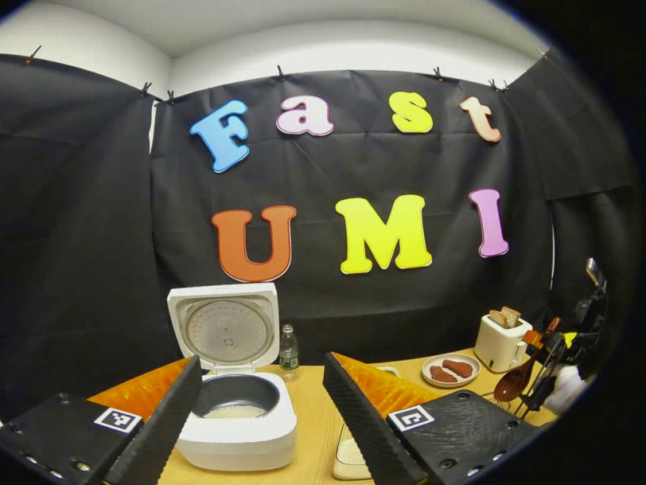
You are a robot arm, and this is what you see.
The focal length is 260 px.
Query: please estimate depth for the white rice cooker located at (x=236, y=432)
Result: Approximately 27.8cm.
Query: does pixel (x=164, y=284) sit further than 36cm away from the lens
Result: Yep.
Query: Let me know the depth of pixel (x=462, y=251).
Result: Approximately 84.4cm.
